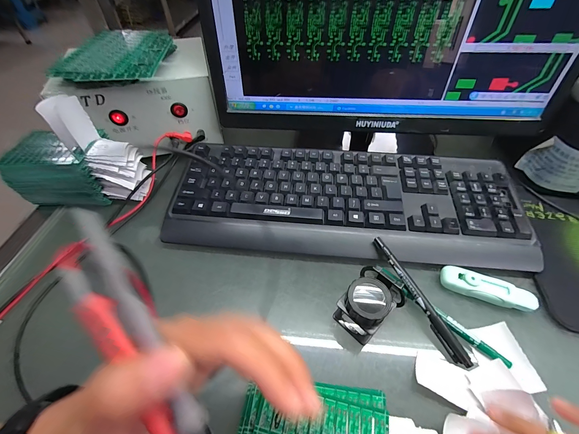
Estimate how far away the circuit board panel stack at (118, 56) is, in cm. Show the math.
Edges: (47, 74), (175, 45)
True size ≈ 17.7 cm
Size in the image = √((175 - 47)² + (74 - 45)²) = 131 px
Focal length ≈ 270 px
Depth = focal length · true size / size in the image = 270 · 17.7 / 131 = 36.5 cm
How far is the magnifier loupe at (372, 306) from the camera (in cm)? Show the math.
Edges: (396, 277), (346, 331)
True size ≈ 7.0 cm
Size in the image = √((396 - 346)² + (331 - 277)²) = 74 px
Depth = focal length · true size / size in the image = 270 · 7.0 / 74 = 25.5 cm
